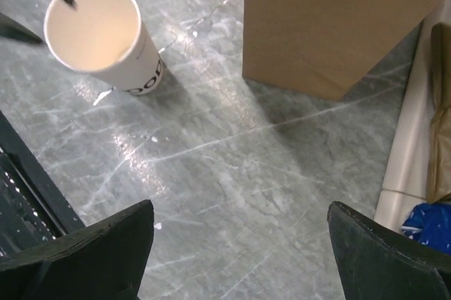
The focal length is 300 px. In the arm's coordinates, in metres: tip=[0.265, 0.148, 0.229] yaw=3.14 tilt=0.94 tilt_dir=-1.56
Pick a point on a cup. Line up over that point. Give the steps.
Cup: at (100, 34)
Going straight down, the gripper lands at: (252, 198)
Error right in the image ≈ -0.165 m
Error up in the image ≈ 0.179 m
Image right, in the arm's axes = (cos(yaw), sin(yaw)) = (cos(3.14), sin(3.14)) = (-1.000, 0.002)
Image up, in the arm's axes = (-sin(yaw), cos(yaw)) = (-0.002, -1.000)
Move = error right · image right + error up · image up = -0.165 · (-1.000, 0.002) + 0.179 · (-0.002, -1.000) = (0.165, -0.179) m
New position = tip + move = (0.265, 0.148) + (0.165, -0.179) = (0.430, -0.031) m
Distance to move = √(0.165² + (-0.179)²) = 0.243 m
Lined up to begin with (within 0.02 m)? 0.243 ≥ 0.02, so no
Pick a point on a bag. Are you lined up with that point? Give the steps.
Bag: at (323, 34)
Going straight down, the gripper lands at: (252, 198)
Error right in the image ≈ 0.058 m
Error up in the image ≈ 0.130 m
Image right, in the arm's axes = (cos(yaw), sin(yaw)) = (cos(3.14), sin(3.14)) = (-1.000, 0.002)
Image up, in the arm's axes = (-sin(yaw), cos(yaw)) = (-0.002, -1.000)
Move = error right · image right + error up · image up = 0.058 · (-1.000, 0.002) + 0.130 · (-0.002, -1.000) = (-0.058, -0.130) m
New position = tip + move = (0.265, 0.148) + (-0.058, -0.130) = (0.207, 0.018) m
Distance to move = √((-0.058)² + (-0.130)²) = 0.142 m
Lined up (within 0.02 m)? 0.142 ≥ 0.02, so no
